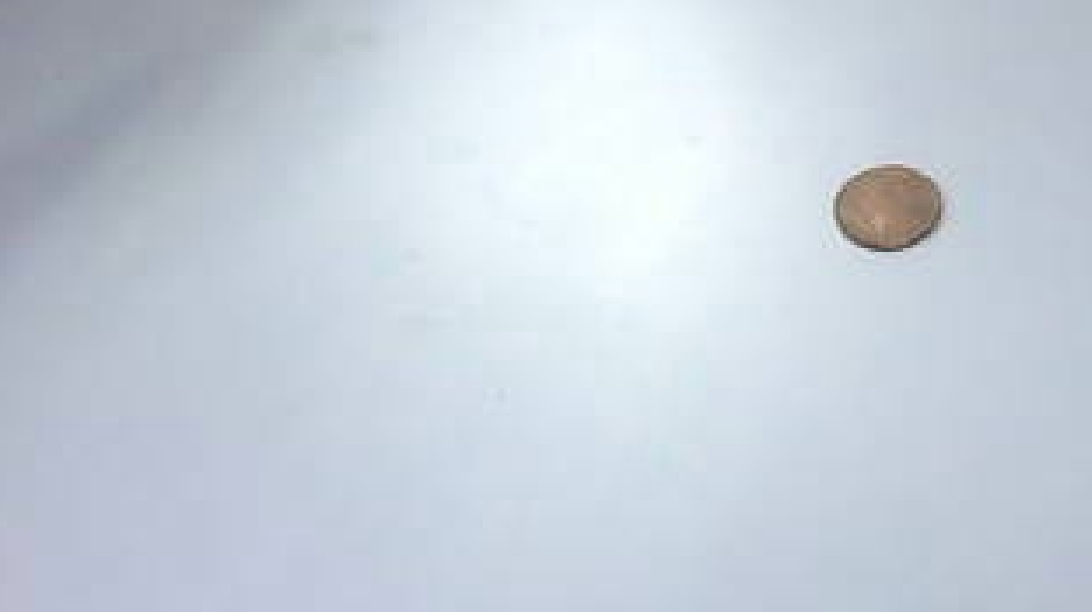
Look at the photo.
Q1. Can I get the width of the brass coin? A rough figure will do. Spell it out.
A1. two centimetres

Q2. camera to the brass coin distance pls
A rough figure will do. Spell it out.
A2. thirty centimetres

